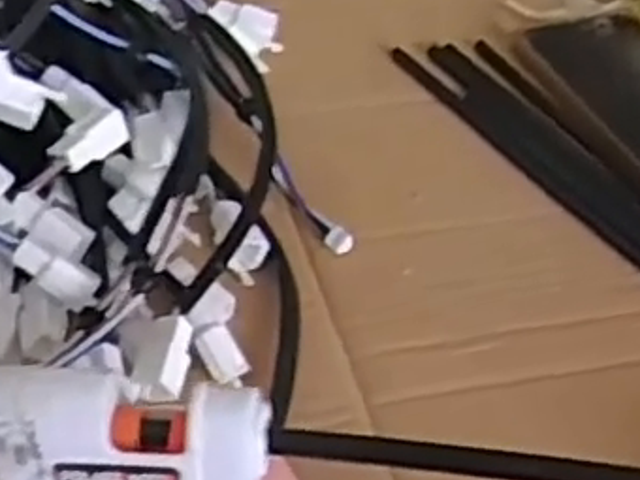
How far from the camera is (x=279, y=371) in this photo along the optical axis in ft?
1.41

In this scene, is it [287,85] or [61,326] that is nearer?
[61,326]

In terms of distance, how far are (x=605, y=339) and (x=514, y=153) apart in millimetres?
112

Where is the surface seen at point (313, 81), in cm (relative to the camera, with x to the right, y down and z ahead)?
(-0.4, -7.6, 57.0)

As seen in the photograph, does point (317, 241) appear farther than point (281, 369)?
Yes

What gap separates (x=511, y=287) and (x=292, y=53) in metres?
0.17

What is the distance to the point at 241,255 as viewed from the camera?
470 millimetres

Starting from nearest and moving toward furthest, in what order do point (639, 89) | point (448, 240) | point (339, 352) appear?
point (339, 352) → point (448, 240) → point (639, 89)

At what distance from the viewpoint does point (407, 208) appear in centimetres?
51.3

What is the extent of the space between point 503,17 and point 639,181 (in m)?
0.14

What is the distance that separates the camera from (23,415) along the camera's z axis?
0.842ft

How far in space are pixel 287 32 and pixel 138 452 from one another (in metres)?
0.37

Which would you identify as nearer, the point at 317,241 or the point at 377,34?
the point at 317,241

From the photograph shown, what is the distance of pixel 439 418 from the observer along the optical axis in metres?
0.45

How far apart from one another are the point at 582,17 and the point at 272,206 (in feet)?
0.77

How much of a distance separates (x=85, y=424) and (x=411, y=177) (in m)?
0.29

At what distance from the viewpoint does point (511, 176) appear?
53.8cm

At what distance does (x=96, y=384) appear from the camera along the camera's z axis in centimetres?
26.1

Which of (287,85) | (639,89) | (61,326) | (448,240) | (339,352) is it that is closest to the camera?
(61,326)

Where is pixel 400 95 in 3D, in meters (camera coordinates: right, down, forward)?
(0.038, -0.069, 0.569)

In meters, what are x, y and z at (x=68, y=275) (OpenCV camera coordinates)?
(-0.088, 0.012, 0.402)

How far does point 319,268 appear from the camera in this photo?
48.5 centimetres

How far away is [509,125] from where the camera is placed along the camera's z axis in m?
0.56
